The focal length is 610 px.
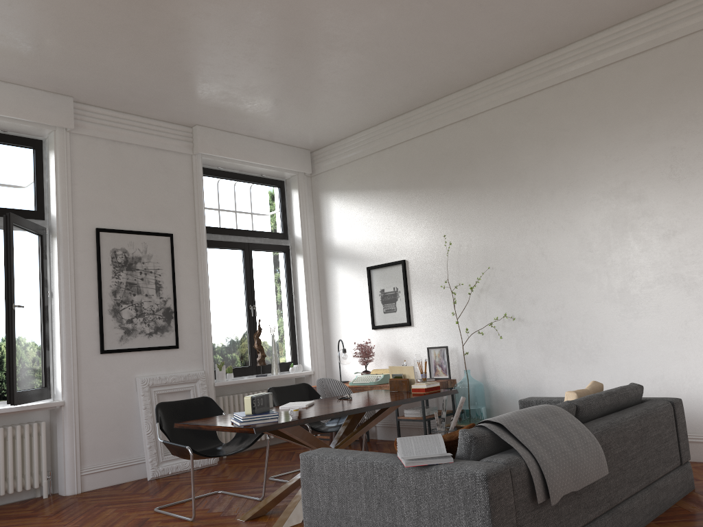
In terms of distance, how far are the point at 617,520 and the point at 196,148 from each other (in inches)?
233

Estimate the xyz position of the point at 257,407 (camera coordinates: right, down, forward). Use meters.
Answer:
(-0.64, 0.88, 4.11)

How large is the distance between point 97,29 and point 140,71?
32.0 inches

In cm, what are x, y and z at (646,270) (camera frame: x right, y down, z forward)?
(266, -6, 550)

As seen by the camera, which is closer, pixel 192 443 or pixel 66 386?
pixel 192 443

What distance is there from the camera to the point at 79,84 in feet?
19.7

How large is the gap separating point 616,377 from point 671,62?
2.88 metres

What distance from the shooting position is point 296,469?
20.5 feet

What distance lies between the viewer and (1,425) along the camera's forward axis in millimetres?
5895

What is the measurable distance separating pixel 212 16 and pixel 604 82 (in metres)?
3.66

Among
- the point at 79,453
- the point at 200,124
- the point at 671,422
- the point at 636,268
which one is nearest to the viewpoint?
the point at 671,422

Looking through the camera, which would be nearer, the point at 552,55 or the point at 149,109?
the point at 552,55

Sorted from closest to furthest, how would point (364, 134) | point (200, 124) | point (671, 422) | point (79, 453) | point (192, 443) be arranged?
point (671, 422), point (192, 443), point (79, 453), point (200, 124), point (364, 134)

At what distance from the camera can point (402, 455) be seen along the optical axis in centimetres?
293

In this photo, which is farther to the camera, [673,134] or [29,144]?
[29,144]

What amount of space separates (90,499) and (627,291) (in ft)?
17.5

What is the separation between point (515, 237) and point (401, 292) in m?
1.67

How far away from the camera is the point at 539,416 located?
323 centimetres

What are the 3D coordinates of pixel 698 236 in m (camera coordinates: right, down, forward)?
(2.97, -0.35, 5.21)

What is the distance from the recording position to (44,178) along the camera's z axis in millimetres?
6382

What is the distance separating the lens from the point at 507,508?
2.65 metres

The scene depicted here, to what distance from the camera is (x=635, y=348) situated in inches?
219

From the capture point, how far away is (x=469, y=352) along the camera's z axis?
6.81 meters
